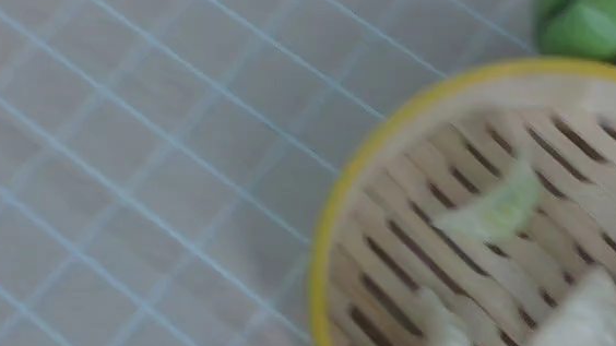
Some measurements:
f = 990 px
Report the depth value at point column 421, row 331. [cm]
46.6 centimetres
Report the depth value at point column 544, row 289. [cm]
47.1 centimetres
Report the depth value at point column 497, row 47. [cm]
54.6 centimetres
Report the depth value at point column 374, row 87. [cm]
54.6 centimetres
